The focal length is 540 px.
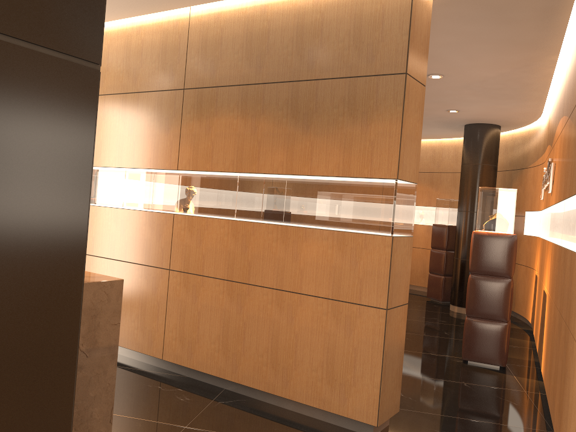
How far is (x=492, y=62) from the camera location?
18.6 ft

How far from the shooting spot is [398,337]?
13.1ft

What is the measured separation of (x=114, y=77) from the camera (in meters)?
5.46

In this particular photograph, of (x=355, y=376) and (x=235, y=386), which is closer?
(x=355, y=376)

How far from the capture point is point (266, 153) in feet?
14.4

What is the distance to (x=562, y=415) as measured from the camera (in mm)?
3536

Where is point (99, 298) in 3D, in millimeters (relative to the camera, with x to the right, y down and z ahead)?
(-945, 414, 2698)

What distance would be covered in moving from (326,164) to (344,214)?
0.42 m

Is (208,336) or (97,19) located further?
(208,336)

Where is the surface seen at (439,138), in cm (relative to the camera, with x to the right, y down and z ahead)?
(321, -165, 1127)

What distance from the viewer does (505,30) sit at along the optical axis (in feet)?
15.4

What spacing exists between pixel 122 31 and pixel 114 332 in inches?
145

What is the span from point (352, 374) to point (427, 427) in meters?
0.79

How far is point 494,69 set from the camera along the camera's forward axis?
5.92 meters

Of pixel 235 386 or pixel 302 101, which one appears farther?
pixel 235 386

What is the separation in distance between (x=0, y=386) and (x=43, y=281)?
0.55 feet

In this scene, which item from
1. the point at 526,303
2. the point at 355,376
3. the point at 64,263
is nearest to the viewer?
the point at 64,263

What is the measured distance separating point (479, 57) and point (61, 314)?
550 centimetres

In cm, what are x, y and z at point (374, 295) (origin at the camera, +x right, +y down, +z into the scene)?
(62, 57, 382)

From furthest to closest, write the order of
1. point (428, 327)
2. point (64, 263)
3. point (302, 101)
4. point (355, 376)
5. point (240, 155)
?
point (428, 327), point (240, 155), point (302, 101), point (355, 376), point (64, 263)

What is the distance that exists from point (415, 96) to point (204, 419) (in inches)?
111

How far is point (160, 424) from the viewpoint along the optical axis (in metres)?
3.79

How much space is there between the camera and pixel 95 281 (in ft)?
8.77
